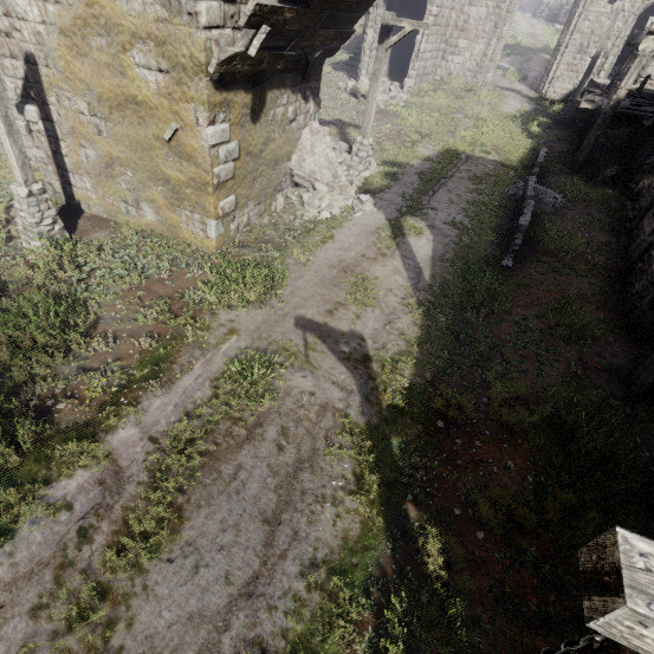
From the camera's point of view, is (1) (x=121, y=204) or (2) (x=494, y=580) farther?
(1) (x=121, y=204)

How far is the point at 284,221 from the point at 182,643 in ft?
32.1

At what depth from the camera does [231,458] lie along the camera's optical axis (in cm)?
580

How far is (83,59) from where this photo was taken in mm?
7923

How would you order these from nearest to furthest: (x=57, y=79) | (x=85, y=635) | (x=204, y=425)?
(x=85, y=635) → (x=204, y=425) → (x=57, y=79)

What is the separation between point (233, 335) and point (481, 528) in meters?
5.34

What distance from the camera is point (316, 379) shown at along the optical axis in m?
7.08

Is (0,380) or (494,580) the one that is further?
(0,380)

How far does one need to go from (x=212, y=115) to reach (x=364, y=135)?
23.8ft

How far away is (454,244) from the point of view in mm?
10991

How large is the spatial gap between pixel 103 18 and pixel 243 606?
10.4 m

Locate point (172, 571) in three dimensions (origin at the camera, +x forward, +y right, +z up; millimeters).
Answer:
(4649, -1907, -2990)

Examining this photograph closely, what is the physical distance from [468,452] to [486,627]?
2365mm

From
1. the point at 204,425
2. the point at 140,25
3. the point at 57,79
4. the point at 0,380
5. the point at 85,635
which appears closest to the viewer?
the point at 85,635

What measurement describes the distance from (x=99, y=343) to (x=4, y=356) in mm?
1723

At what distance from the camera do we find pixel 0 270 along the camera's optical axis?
9044mm

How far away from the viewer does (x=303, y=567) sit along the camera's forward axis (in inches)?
192

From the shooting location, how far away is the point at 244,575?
15.4 ft

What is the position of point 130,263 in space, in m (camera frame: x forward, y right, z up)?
(8.96, -4.77, 1.56)

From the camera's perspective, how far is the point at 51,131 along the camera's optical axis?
950cm

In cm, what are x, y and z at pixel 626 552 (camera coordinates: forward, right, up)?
(97, 73, -55)

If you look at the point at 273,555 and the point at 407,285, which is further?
the point at 407,285

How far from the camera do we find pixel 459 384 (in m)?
7.52
